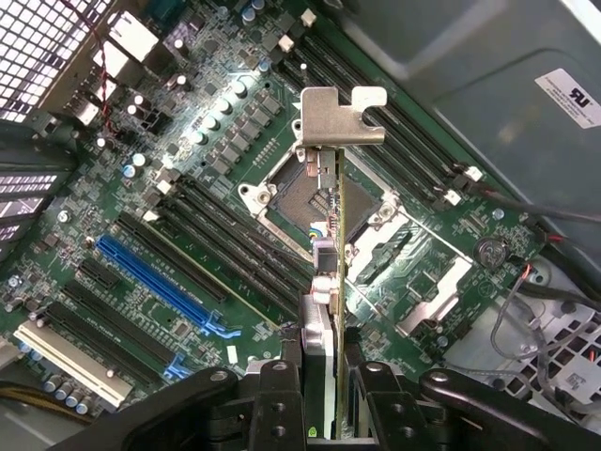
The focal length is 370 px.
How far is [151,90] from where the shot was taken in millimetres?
239

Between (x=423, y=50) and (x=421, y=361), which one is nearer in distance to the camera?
(x=423, y=50)

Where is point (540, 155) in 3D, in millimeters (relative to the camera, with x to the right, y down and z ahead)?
(129, -40, 196)

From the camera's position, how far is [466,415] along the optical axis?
0.09 meters

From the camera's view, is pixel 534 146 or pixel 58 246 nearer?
pixel 534 146

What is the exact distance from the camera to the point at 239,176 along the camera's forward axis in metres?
0.25

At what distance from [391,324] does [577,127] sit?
6.62 inches

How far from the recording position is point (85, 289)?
10.05 inches

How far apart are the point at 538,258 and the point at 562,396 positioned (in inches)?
3.92

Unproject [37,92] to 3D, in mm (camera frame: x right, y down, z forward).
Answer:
(-141, -74, 196)

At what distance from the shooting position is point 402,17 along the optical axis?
188mm

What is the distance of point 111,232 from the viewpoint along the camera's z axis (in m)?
0.25

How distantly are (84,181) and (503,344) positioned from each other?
332 mm

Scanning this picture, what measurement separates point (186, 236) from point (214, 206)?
0.090 feet

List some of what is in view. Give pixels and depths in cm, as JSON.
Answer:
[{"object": "motherboard", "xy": [170, 188], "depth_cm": 23.1}]

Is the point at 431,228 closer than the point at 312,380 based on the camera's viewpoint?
No

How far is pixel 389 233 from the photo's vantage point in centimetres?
24.7

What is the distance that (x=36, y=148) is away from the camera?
216 millimetres
